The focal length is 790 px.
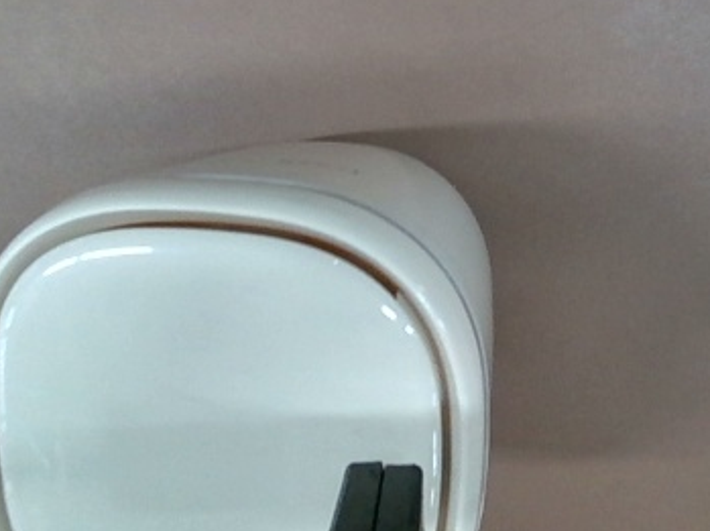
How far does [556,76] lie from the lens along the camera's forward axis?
28.7 centimetres

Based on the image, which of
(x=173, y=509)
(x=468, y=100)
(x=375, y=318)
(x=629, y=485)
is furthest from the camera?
(x=629, y=485)

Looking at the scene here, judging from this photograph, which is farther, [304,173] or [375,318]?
[304,173]

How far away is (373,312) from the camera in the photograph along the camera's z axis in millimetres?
181

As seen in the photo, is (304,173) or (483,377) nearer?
(483,377)

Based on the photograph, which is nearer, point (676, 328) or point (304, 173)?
point (304, 173)

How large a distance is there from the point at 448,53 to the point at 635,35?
0.07 metres

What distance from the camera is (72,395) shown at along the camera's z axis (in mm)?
201

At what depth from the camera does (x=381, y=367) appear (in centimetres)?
18.3

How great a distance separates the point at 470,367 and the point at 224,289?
0.06 meters

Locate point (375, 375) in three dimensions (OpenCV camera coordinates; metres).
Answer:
(0.005, 0.025, 0.184)

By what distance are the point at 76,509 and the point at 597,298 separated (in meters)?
0.20

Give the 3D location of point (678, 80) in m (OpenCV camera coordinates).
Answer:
(0.120, -0.069, 0.277)

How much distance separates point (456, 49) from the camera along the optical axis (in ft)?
0.96

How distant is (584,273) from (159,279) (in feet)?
0.59

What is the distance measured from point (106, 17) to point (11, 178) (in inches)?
3.27

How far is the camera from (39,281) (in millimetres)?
196

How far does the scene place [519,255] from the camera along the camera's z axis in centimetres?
30.8

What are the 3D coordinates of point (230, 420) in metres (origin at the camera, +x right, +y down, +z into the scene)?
(-0.029, 0.037, 0.194)

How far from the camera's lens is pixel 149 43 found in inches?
12.61

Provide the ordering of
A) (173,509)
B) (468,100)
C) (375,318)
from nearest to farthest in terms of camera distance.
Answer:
1. (375,318)
2. (173,509)
3. (468,100)

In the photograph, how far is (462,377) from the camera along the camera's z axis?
184mm
